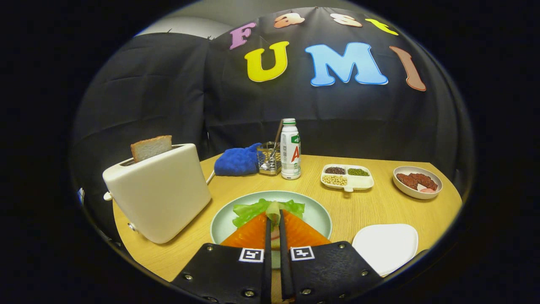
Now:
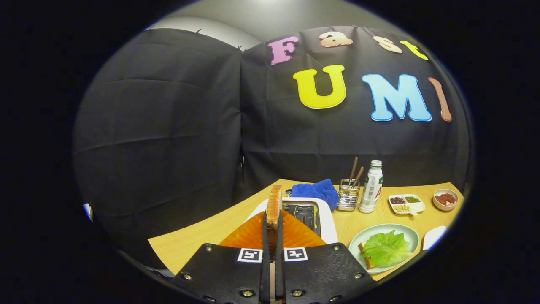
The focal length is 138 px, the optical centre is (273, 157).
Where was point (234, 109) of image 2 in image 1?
[198, 91]
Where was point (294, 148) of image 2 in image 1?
[243, 120]
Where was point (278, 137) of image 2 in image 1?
[230, 112]
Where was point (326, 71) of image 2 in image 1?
[272, 48]
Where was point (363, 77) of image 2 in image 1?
[307, 49]
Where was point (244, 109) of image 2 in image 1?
[206, 90]
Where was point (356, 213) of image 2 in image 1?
[278, 178]
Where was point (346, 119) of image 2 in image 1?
[287, 88]
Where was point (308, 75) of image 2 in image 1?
[256, 53]
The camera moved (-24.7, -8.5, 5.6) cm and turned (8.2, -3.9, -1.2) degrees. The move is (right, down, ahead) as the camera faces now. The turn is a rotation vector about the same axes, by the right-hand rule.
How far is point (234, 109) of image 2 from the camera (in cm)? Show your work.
Match in image 1: (198, 91)
Lens distortion: too large to triangulate
Depth: about 92.5 cm
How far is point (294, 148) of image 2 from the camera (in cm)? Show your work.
Match in image 1: (243, 120)
Lens distortion: too large to triangulate
Depth: about 78.7 cm
